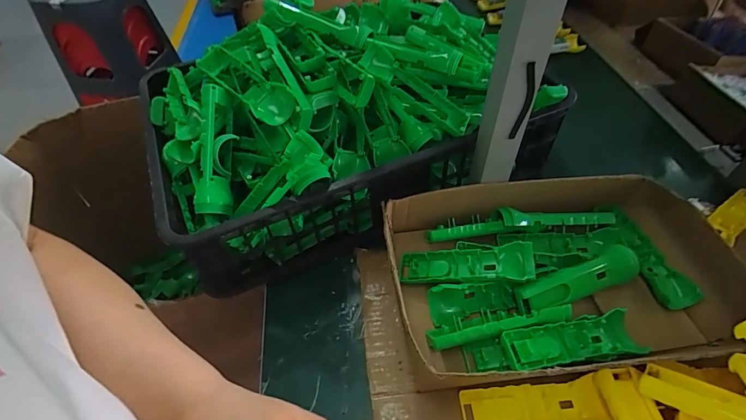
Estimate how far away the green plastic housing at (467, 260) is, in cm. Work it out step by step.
Opposite edges: (400, 264), (534, 263)
True size ≈ 17.2 cm
Size in the image = √((534 - 400)² + (264 - 263)²) = 134 px
Focal length ≈ 390 px
Distance from the camera = focal length × true size / size in the image = 390 × 17.2 / 134 = 50.1 cm
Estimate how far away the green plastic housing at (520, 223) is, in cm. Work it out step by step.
Opposite edges: (425, 233), (615, 214)
True size ≈ 26.4 cm
Size in the image = √((615 - 425)² + (233 - 214)²) = 191 px
Distance from the camera = focal length × true size / size in the image = 390 × 26.4 / 191 = 53.9 cm
